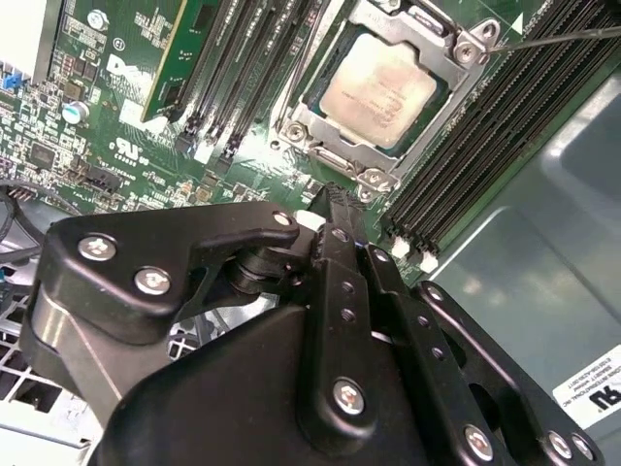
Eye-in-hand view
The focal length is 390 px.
<question>Looking at this photo, what's the depth of the spot at <604, 199>?</question>
<answer>158 millimetres</answer>
<question>Depth reading at the spot at <362, 89>?</question>
<answer>173 millimetres</answer>
<question>Can you tell me which is farther away, the spot at <158, 56> or the spot at <180, 34>?</question>
<answer>the spot at <158, 56></answer>
<question>If you stretched a string from the spot at <180, 34> straight to the spot at <362, 89>, how long would it be?</question>
<answer>79 millimetres</answer>
<question>What's the front-to-back distance from the spot at <434, 24> to the spot at <73, 194>, relative to the camera?</question>
<answer>49 millimetres</answer>
<question>How far do you reckon the spot at <158, 56> is from the spot at <604, 199>?</question>
<answer>202 millimetres</answer>
<question>Camera distance of the spot at <494, 366>?</question>
<answer>98 millimetres</answer>
